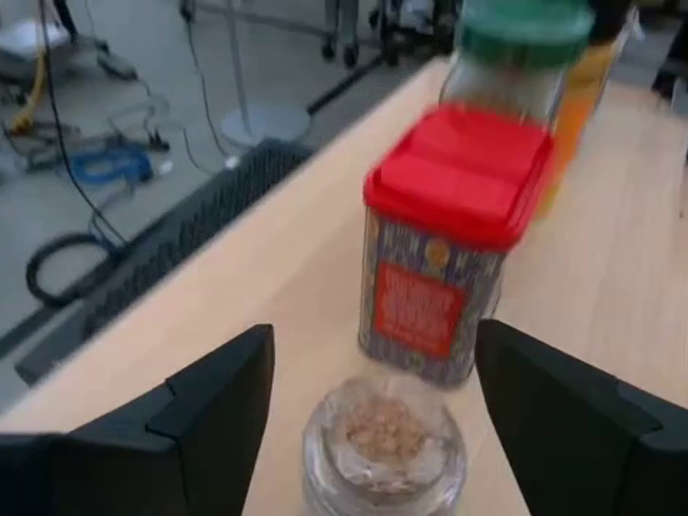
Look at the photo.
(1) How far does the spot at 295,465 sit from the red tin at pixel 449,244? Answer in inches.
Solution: 3.6 in
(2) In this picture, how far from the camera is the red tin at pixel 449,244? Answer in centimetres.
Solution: 13.8 cm
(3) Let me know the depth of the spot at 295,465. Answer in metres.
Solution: 0.158 m
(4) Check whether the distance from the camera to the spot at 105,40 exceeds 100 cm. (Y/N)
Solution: Y
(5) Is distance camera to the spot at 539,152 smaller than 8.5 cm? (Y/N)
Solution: N
